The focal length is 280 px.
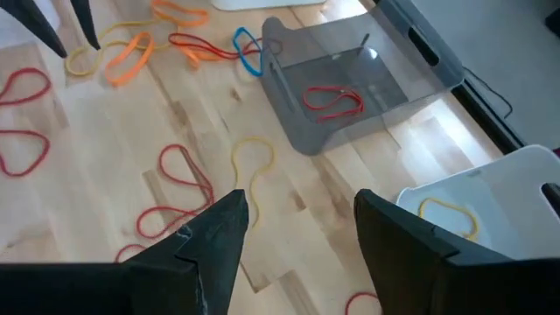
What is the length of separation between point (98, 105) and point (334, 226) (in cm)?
28.4

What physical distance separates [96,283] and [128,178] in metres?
0.280

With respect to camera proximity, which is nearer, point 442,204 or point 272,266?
point 272,266

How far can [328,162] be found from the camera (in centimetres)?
32.6

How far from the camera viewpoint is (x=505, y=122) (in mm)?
370

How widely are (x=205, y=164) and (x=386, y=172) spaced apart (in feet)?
0.677

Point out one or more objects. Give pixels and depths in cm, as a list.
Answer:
- smoky basket [367,83]: 37.6 cm

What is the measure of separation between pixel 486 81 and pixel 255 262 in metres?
1.936

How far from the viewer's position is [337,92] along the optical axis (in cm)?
36.1

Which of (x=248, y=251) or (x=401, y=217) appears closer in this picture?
(x=401, y=217)

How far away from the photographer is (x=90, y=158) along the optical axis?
283 mm

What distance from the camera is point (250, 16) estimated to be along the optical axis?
1.281ft

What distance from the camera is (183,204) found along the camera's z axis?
0.924 feet

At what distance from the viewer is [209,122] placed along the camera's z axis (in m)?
0.320

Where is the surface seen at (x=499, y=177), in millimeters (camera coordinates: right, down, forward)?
(251, 25, 321)

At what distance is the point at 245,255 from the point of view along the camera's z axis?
0.273m

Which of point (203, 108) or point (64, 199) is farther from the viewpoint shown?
point (203, 108)

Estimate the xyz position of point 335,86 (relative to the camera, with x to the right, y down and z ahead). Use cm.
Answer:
(7.2, -8.8, 36.4)
